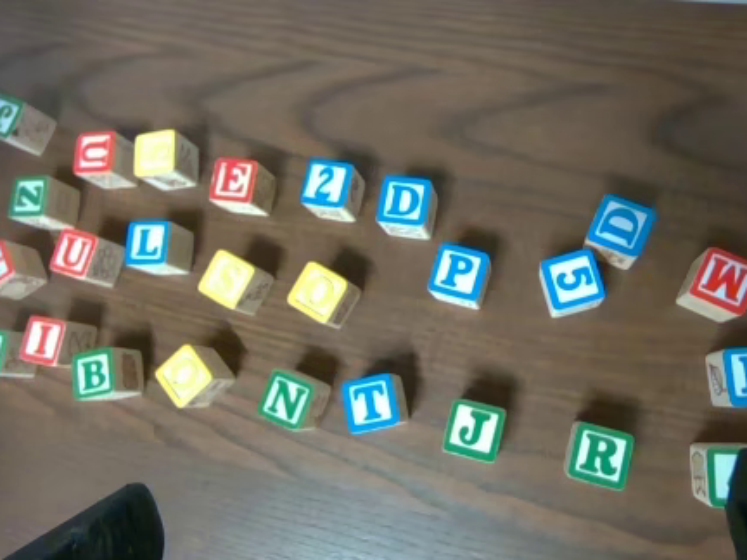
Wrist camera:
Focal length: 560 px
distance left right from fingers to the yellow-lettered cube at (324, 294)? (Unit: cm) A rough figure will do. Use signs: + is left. 6
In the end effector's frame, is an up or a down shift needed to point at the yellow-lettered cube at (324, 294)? down
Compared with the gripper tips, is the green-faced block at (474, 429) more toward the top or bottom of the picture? top
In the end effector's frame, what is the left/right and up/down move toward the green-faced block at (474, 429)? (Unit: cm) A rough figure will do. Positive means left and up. [-3, -12]
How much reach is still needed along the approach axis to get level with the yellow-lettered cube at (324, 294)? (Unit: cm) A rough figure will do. 24
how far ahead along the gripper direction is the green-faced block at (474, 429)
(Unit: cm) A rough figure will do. 18
